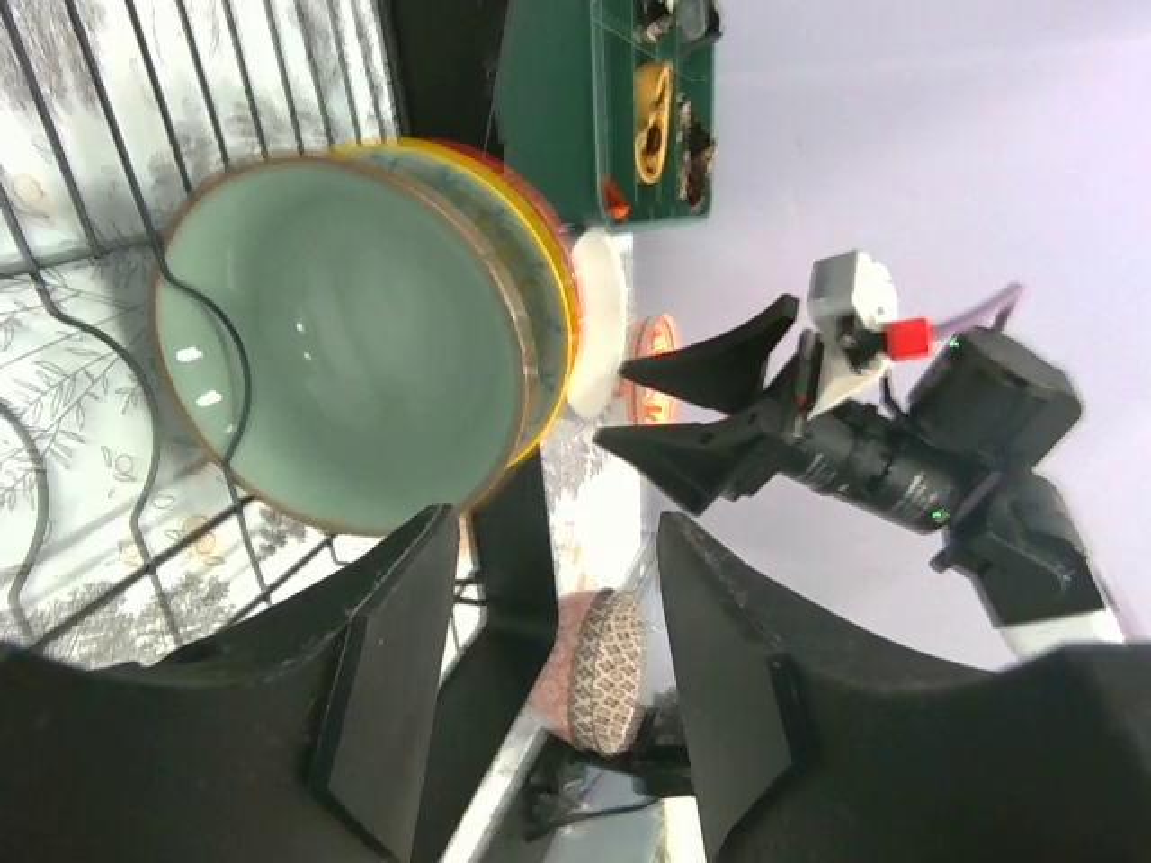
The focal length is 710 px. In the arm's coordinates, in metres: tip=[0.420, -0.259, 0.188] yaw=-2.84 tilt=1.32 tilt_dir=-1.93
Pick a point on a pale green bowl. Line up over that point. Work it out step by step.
Pale green bowl: pixel (342, 342)
Where the gripper would land: (79, 494)
Error right in the image ≈ 0.039 m
Error up in the image ≈ 0.048 m
Image right, in the arm's axes = (cos(yaw), sin(yaw)) = (cos(-2.84), sin(-2.84)) = (-0.955, -0.297)
Image up, in the arm's axes = (-sin(yaw), cos(yaw)) = (0.297, -0.955)
Move = error right * image right + error up * image up = 0.039 * (-0.955, -0.297) + 0.048 * (0.297, -0.955) = (-0.023, -0.057) m
Goal = tip + move = (0.420, -0.259) + (-0.023, -0.057) = (0.397, -0.316) m
Length of the move = sqrt((-0.023)^2 + (-0.057)^2) = 0.061 m
Lined up already (within 0.02 m)? 0.061 >= 0.02, so no
